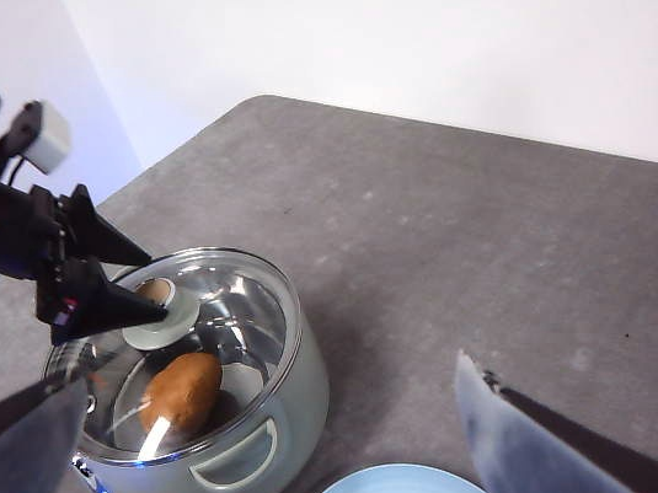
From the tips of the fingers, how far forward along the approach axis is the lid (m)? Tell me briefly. The lid is 0.413 meters ahead.
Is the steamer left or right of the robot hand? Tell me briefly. Going by the photo, left.
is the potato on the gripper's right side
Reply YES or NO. NO
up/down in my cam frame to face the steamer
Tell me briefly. Move down in the image.
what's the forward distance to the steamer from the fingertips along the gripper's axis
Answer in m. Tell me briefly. The steamer is 0.234 meters ahead.
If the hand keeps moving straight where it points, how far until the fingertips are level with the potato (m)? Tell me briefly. 0.306 meters along the approach axis.
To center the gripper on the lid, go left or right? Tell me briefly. From what I can see, left.
